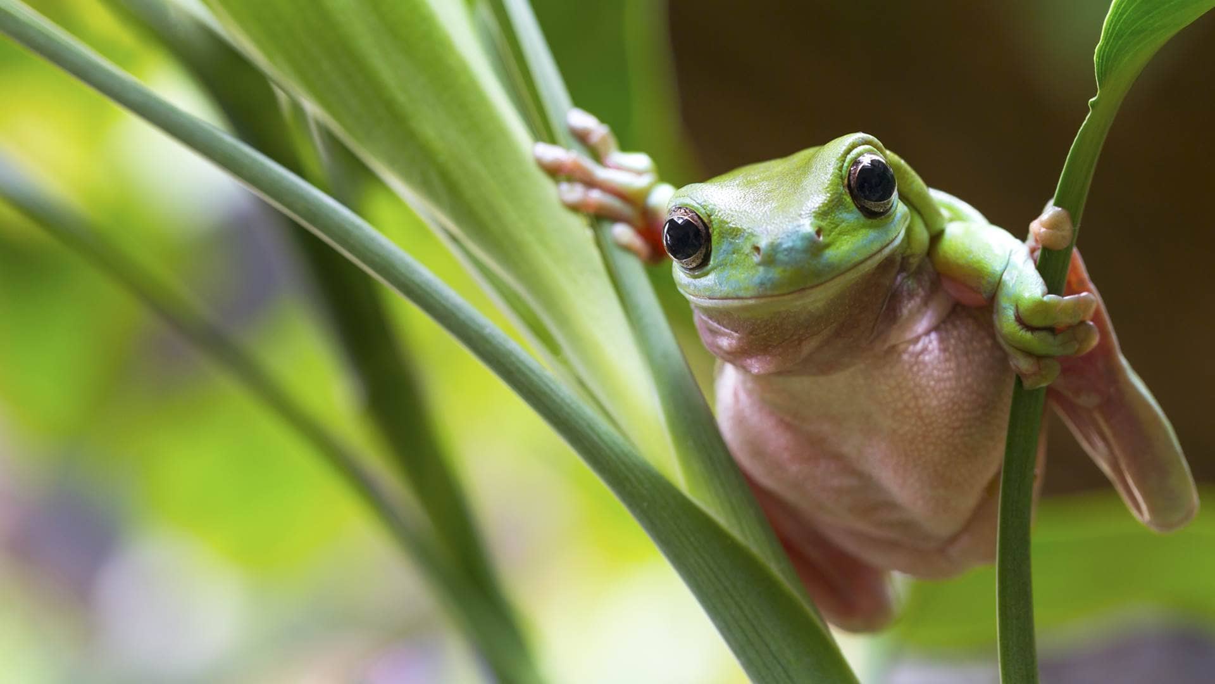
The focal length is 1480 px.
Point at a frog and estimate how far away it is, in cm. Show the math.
Location: (879, 352)
Edges: (538, 142), (1175, 527)
Size in pixels = √((1175 - 538)² + (527 - 142)²) = 744 px
True size ≈ 9.3 cm
Distance from the camera = focal length · true size / size in pixels = 1480 · 9.3 / 744 = 18.5 cm
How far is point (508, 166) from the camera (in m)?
0.190
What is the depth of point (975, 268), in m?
0.176
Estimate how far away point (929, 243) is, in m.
0.184
